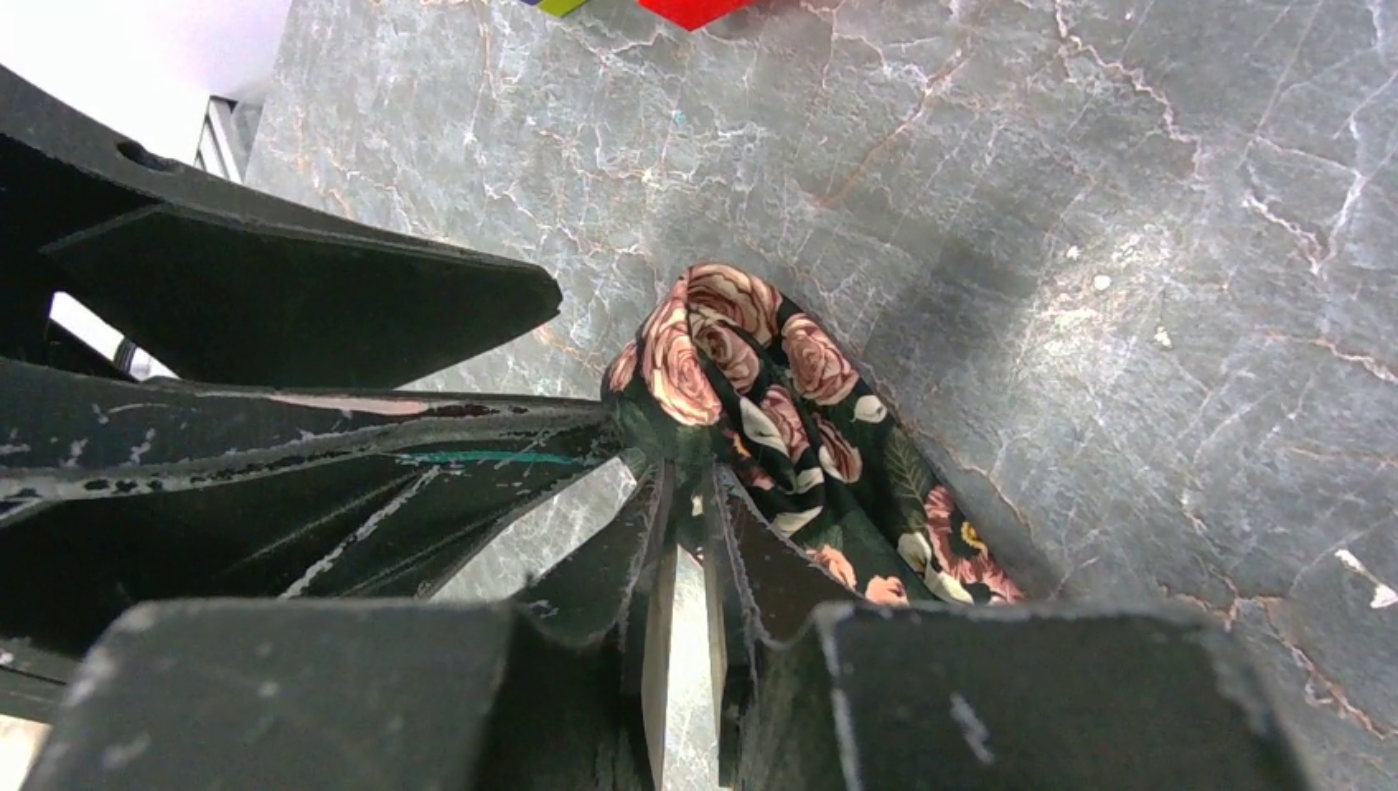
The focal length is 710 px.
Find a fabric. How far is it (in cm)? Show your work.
Location: (736, 386)
Edges: (643, 323), (1014, 583)
Size in pixels = √((1014 - 643)² + (583 - 323)²) = 453 px
Physical size ≈ 9.0 cm
Depth = focal length · physical size / size in pixels = 710 · 9.0 / 453 = 14.1 cm
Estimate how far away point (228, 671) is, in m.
0.03
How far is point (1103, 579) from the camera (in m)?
0.13
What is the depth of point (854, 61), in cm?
15.6
